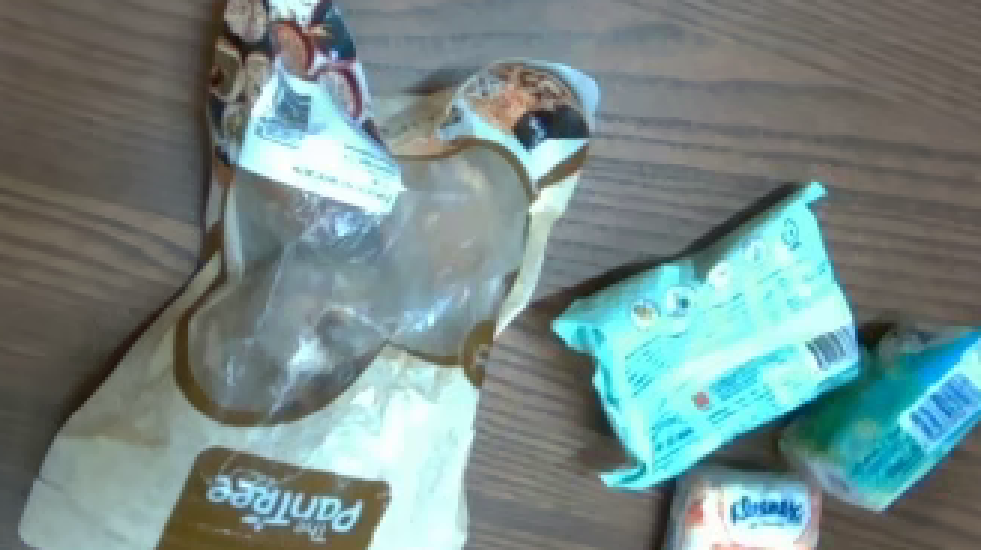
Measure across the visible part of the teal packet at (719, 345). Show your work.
True size ~ 6.9 cm
Opposite edges: (676, 261), (761, 426)
Apparent size = sqrt((761 - 676)**2 + (426 - 261)**2) = 186 px
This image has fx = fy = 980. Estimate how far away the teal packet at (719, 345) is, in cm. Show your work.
Distance from the camera = focal length * true size / apparent size = 980 * 6.9 / 186 = 36.4 cm
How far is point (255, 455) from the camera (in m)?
0.312
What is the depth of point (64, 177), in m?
0.333
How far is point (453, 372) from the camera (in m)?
0.332
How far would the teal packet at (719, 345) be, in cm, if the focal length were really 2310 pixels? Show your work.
Distance from the camera = focal length * true size / apparent size = 2310 * 6.9 / 186 = 85.7 cm
